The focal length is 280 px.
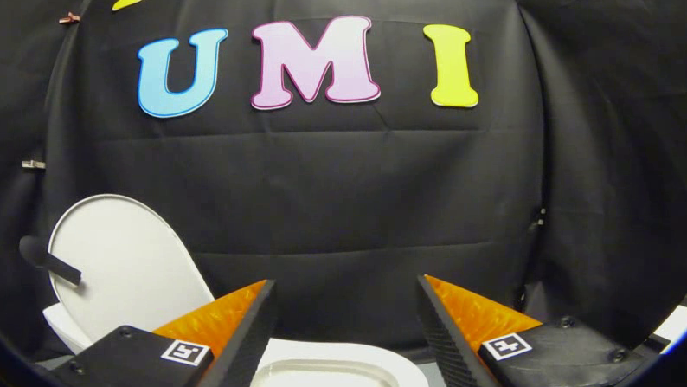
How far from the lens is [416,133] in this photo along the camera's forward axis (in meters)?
0.744

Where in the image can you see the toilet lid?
(127, 267)

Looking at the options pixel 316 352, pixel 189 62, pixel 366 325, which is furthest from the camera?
pixel 366 325

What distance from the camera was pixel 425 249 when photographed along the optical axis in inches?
30.77

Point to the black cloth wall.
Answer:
(304, 206)

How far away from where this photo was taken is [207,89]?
697 mm

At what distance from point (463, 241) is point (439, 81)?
541 mm

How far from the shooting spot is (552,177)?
28.44 inches

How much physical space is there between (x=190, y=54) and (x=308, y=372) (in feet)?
3.310

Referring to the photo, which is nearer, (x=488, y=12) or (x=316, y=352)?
(x=316, y=352)

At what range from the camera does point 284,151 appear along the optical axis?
731 mm

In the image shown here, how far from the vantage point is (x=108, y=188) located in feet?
2.287

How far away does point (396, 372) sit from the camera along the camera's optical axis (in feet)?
1.475

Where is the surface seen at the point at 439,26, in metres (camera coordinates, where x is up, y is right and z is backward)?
(0.583, 0.298, -0.694)

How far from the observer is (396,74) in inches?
28.21

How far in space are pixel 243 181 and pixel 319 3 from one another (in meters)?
0.659

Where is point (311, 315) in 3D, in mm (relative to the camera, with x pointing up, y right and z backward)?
(-428, -98, -787)

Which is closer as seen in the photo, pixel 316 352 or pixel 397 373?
pixel 397 373

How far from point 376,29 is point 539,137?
2.108 ft

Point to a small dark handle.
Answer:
(48,261)
